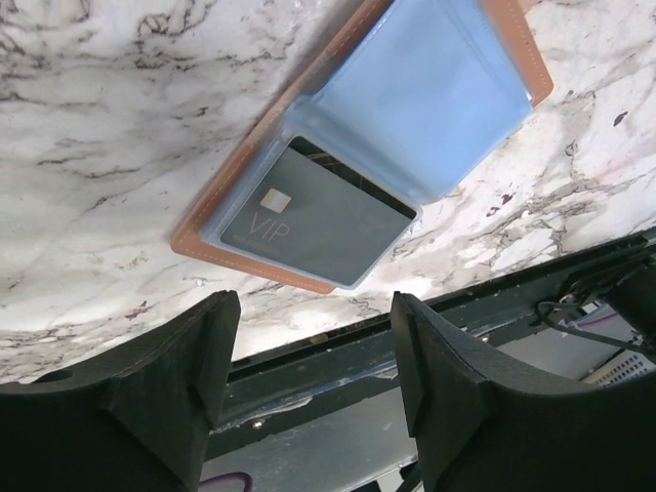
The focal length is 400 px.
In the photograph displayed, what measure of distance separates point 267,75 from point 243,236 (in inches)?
2.47

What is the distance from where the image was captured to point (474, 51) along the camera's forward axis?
0.149m

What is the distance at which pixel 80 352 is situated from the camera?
200 mm

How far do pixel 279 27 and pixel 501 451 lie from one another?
130 millimetres

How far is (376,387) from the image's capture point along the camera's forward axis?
0.399m

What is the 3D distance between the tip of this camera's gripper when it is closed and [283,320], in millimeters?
108

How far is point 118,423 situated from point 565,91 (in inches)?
9.23

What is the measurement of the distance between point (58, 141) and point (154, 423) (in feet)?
0.317

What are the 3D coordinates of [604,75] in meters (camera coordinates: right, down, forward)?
(0.142, -0.091, 0.206)

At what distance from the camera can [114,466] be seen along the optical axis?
2.71 inches

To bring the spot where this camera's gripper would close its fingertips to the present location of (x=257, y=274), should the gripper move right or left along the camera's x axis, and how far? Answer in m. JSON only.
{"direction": "left", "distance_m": 0.030}

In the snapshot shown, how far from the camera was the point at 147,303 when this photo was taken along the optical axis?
194mm

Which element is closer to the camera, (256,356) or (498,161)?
(498,161)

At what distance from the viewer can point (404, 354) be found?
0.438 feet

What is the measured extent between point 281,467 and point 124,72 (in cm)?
47.2

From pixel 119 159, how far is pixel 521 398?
5.50 inches

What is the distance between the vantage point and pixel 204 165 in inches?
6.01

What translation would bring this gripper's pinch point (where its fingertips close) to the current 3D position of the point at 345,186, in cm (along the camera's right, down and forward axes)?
(1.3, -4.6, 2.2)

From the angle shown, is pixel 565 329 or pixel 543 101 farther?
pixel 565 329

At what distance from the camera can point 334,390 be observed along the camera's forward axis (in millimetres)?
360

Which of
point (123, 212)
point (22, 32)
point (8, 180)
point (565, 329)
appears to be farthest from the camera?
point (565, 329)

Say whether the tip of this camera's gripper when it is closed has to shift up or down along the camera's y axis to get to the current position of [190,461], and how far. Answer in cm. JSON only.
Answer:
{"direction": "down", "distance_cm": 3.6}

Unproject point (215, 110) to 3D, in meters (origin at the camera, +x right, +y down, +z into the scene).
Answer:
(-0.040, -0.049, 0.139)

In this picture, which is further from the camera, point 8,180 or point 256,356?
point 256,356

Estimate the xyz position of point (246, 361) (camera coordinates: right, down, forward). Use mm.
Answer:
(-59, 77, 279)

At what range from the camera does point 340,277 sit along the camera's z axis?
8.30 inches

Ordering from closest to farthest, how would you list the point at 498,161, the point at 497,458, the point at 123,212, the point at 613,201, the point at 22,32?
the point at 497,458 < the point at 22,32 < the point at 123,212 < the point at 498,161 < the point at 613,201
